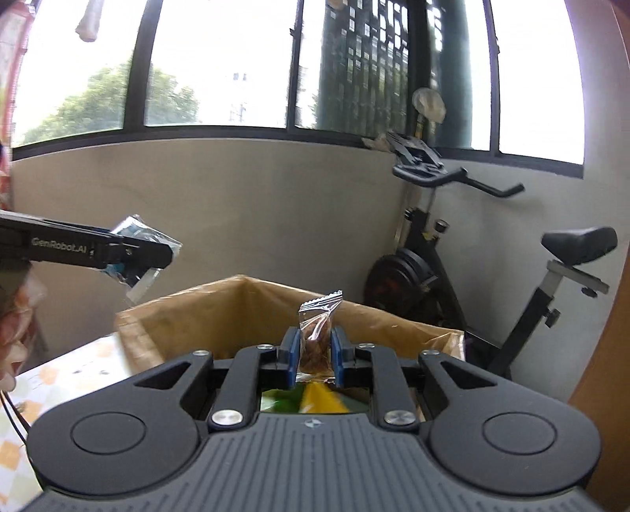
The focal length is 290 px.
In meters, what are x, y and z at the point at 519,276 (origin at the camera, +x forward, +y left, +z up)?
(0.927, -0.782, -0.058)

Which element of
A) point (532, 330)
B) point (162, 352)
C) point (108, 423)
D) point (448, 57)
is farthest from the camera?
point (448, 57)

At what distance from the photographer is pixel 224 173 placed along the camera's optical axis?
3.631ft

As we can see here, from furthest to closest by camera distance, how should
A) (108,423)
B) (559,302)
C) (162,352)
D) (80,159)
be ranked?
(80,159) > (559,302) > (162,352) > (108,423)

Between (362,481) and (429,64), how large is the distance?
1.940 m

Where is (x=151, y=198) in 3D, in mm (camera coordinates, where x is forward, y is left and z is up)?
(1015, 641, 249)

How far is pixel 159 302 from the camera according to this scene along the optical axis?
0.934 ft

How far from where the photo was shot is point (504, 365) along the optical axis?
0.732 metres

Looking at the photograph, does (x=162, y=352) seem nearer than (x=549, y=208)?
Yes

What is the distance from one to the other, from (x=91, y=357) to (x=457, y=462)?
0.674 metres

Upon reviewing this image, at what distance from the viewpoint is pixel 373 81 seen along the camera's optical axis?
146.7 cm

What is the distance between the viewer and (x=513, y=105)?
0.974 meters

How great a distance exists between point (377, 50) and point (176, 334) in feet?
6.013

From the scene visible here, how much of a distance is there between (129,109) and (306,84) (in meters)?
0.870

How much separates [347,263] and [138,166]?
106.0 centimetres

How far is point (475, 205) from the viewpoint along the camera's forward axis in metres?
1.110

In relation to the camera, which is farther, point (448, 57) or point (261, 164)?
point (448, 57)

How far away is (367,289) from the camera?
4.627 ft

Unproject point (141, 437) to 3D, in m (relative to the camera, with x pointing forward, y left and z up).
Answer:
(0.044, 0.035, -0.036)

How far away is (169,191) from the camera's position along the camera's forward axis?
1037 millimetres

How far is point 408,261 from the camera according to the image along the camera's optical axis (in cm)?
115.2

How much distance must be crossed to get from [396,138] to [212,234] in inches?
33.21

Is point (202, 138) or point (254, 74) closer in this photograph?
point (202, 138)
